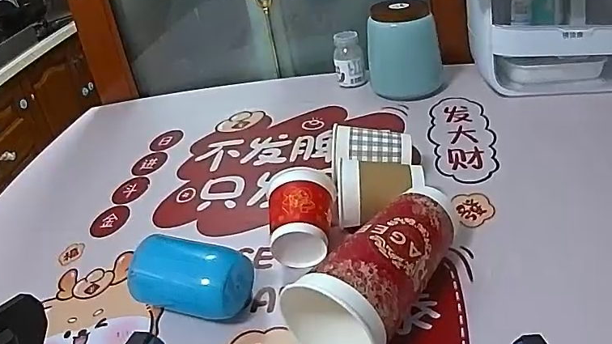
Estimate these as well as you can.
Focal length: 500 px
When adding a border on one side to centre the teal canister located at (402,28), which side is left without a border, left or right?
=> Left
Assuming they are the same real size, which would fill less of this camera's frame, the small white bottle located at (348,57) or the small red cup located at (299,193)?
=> The small white bottle
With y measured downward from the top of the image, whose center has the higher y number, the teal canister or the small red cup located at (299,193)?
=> The small red cup
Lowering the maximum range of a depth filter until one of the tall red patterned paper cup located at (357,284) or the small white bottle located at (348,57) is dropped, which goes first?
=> The small white bottle
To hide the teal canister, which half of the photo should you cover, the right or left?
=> Right
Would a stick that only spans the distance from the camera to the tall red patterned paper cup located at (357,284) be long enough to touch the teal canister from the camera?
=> No
